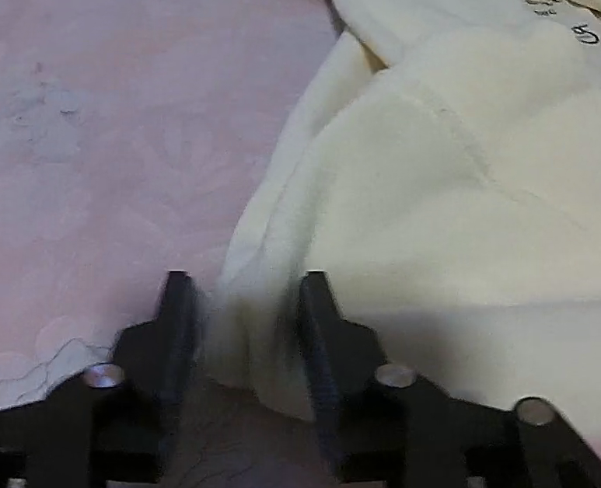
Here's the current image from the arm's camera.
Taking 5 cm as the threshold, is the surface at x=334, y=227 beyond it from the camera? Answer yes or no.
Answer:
Yes.
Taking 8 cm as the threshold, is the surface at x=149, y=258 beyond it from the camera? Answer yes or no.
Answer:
Yes.
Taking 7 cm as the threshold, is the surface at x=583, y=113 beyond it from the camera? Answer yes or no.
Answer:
Yes.
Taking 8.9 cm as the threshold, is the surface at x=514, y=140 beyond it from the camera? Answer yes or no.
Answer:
Yes.
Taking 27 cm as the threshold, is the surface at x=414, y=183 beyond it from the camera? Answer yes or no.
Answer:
No.
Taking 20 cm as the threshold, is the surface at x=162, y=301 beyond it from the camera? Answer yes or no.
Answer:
No.
